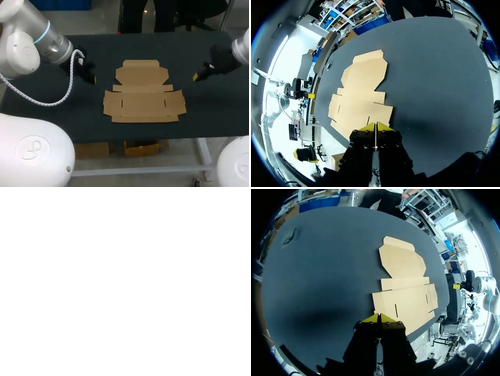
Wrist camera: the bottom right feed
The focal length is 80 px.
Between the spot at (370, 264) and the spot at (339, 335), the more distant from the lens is the spot at (370, 264).
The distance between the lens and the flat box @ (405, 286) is 29 cm.
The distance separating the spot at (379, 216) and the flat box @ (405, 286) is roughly 39 cm.
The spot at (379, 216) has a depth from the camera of 34 cm.
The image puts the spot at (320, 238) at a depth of 20 cm.
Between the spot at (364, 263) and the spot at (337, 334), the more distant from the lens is the spot at (364, 263).
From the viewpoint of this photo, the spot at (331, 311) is 18 cm away.
